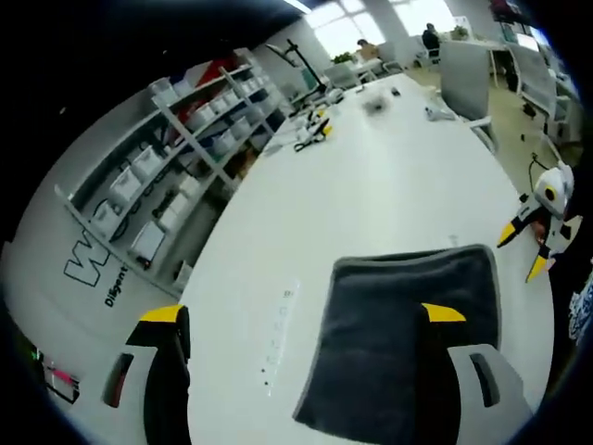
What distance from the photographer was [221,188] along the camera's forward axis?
2.801 m

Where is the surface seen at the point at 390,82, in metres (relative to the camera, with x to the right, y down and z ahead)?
(0.662, -1.014, 1.054)

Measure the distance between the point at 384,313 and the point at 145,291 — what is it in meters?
2.524

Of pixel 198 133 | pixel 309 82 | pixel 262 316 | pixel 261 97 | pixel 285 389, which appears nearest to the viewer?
pixel 285 389

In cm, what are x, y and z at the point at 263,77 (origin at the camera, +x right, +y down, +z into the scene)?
(-82.2, -329.2, 354.0)

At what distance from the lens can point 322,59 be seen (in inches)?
151.49

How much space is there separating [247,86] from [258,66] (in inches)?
50.58

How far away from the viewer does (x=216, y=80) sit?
7.709ft

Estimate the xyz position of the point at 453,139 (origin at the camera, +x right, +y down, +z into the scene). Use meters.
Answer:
(0.492, -0.264, 0.442)

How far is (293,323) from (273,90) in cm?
490.7

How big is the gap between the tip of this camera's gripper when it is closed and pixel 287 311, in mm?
334

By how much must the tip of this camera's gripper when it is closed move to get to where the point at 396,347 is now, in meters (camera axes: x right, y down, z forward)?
(0.160, 0.154, 0.121)

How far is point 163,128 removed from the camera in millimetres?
2148

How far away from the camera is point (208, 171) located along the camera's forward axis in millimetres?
2509

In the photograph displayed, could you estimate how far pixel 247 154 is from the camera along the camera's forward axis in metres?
2.995

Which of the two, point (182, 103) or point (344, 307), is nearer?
point (344, 307)

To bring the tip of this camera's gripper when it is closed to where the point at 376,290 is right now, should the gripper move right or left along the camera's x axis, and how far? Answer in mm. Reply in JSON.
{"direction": "right", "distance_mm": 146}

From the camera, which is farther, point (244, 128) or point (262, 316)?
point (244, 128)

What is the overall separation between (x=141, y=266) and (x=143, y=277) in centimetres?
23.2

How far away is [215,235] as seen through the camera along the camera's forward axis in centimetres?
89.7

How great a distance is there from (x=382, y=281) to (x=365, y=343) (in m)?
0.121

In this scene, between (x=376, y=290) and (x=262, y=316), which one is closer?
(x=376, y=290)

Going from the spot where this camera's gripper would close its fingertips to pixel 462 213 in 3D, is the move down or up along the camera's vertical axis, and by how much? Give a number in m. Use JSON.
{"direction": "up", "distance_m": 0.069}

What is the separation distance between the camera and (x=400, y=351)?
23.5 cm

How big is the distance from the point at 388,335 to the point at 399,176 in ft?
1.341

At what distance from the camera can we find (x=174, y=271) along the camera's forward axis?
204.9 cm

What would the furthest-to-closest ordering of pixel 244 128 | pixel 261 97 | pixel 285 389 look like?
pixel 261 97, pixel 244 128, pixel 285 389
